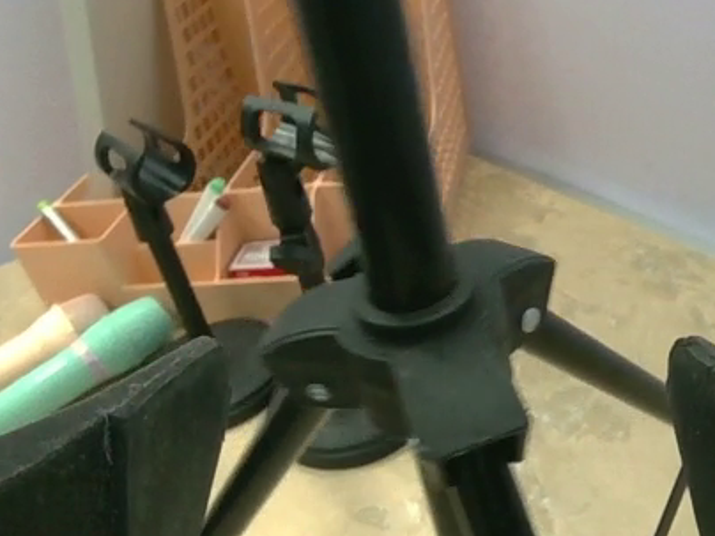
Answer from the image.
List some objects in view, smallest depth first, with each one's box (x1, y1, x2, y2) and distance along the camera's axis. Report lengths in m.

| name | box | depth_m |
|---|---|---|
| black microphone stand | [96, 120, 274, 428] | 0.452 |
| black microphone stand | [241, 81, 405, 471] | 0.476 |
| white marker | [179, 179, 227, 242] | 0.604 |

